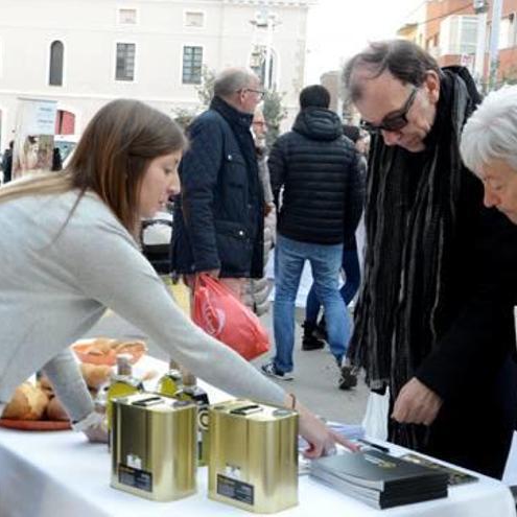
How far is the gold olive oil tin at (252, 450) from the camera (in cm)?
175.2
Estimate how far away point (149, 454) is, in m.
1.809
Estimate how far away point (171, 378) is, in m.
2.316
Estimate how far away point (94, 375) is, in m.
2.529
